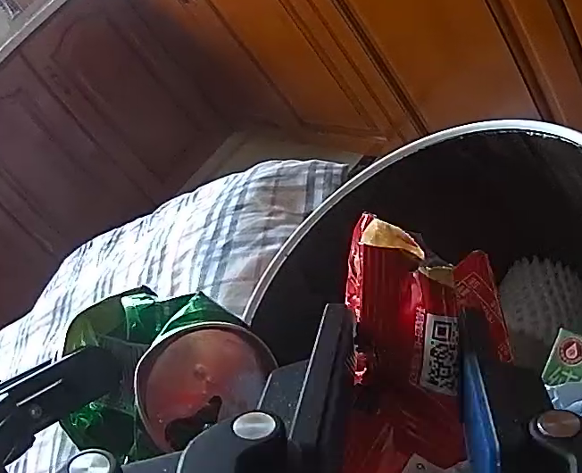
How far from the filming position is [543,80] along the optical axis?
0.617 m

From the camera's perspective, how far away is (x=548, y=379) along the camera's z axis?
0.225m

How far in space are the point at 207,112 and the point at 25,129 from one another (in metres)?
0.585

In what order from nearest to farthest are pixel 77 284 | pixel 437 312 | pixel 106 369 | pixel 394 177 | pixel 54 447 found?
pixel 437 312
pixel 106 369
pixel 394 177
pixel 54 447
pixel 77 284

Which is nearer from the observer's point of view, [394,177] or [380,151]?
[394,177]

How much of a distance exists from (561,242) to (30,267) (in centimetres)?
162.1

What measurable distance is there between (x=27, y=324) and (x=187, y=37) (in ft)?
3.427

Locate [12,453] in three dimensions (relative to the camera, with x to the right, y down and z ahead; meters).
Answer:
(-0.090, 0.068, 0.148)

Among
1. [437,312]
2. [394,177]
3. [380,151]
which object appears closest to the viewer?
[437,312]

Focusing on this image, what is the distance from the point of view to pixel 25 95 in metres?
1.445

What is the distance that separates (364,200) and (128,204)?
4.917ft

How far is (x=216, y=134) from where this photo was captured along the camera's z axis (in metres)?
1.746

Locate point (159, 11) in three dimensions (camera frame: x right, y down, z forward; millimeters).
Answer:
(-381, -598, 1392)

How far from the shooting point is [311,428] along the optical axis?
85 mm

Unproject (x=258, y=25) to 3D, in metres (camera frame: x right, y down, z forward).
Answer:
(-0.076, -0.418, 1.051)

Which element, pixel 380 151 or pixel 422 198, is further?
pixel 380 151

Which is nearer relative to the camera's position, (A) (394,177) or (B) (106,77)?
(A) (394,177)

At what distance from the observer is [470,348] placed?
0.097 meters

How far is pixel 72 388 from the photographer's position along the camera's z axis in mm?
182

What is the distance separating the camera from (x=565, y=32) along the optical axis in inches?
20.49

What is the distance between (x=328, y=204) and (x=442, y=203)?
62mm

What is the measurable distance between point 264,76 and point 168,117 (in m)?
0.530

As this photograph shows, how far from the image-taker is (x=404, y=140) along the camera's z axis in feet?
3.313
